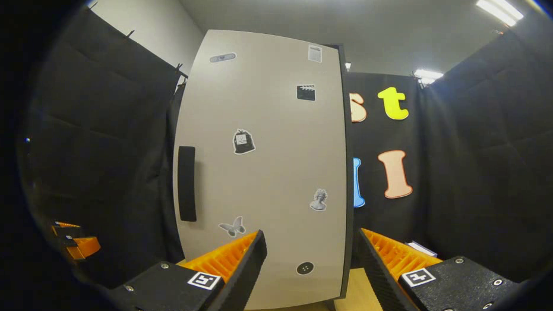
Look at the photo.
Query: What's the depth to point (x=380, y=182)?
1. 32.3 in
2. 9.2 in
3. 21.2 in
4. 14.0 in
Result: 1.
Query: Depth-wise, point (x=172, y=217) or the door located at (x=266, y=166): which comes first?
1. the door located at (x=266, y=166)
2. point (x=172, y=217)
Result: 1.
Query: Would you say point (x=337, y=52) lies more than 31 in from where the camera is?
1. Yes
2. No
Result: 2.
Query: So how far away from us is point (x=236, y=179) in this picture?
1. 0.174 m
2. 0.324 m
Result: 2.
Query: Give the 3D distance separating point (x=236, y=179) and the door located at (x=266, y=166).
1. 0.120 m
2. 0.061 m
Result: 2.
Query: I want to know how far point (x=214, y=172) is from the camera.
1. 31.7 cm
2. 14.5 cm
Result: 1.
